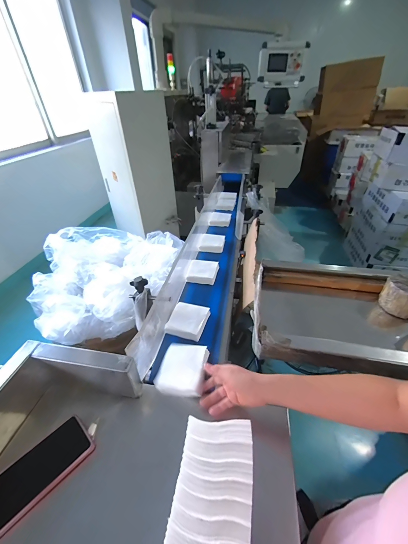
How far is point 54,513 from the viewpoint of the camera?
0.356 metres

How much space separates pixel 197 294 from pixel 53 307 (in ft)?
1.770

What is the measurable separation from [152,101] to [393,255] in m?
2.120

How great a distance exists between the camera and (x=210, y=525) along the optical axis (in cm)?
27.7

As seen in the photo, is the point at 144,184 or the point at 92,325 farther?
the point at 144,184

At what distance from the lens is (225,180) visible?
1.407 meters

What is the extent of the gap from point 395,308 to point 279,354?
1.100 feet

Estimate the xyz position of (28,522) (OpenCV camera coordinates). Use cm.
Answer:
(-25.2, 36.0, 34.0)

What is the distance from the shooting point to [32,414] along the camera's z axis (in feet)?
1.551

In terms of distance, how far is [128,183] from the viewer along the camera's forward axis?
5.523ft

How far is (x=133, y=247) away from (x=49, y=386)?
812mm

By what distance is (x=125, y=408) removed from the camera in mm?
479

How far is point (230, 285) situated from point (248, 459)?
50.5 cm

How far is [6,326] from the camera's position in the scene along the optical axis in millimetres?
1628

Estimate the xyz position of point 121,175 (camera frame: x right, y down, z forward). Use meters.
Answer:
(-0.607, -0.705, 1.736)

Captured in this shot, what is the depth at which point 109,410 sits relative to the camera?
473 mm

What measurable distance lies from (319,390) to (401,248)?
2.109 metres

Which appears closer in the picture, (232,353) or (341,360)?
(341,360)

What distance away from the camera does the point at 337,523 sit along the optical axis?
33.2 cm

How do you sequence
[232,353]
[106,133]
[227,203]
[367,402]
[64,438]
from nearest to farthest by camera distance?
[367,402], [64,438], [232,353], [227,203], [106,133]

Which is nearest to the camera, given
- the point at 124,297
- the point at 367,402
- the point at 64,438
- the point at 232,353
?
the point at 367,402

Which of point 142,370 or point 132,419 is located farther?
point 142,370

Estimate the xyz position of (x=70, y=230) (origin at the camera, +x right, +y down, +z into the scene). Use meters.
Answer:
(-0.681, -0.213, 1.213)
